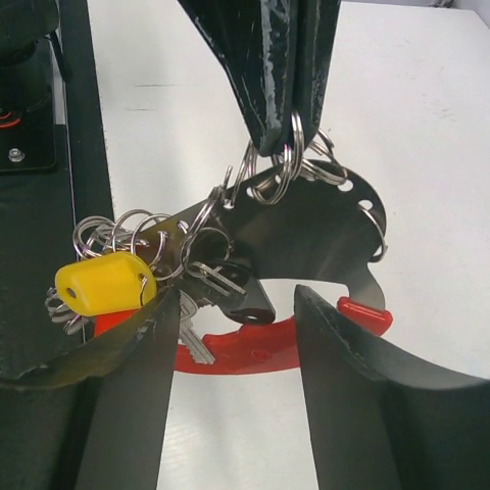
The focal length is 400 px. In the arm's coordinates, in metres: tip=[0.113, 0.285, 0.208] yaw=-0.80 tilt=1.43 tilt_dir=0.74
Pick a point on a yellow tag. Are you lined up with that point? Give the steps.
Yellow tag: at (97, 286)
Where the gripper would land, going straight down: (189, 397)
Gap right in the picture: about -0.052 m
Gap up in the picture: about 0.003 m
Picture right, in the arm's axes = (cos(yaw), sin(yaw)) = (cos(-0.80), sin(-0.80)) = (0.697, -0.717)
Picture up, in the arm's axes = (-sin(yaw), cos(yaw)) = (0.717, 0.697)
Move = gap right * picture right + gap up * picture up = -0.052 * (0.697, -0.717) + 0.003 * (0.717, 0.697) = (-0.034, 0.039) m
Goal = tip + move = (0.113, 0.285) + (-0.034, 0.039) = (0.079, 0.324) m
Length of the move = sqrt((-0.034)^2 + 0.039^2) = 0.052 m
Lined up (within 0.02 m)? 0.052 >= 0.02, so no
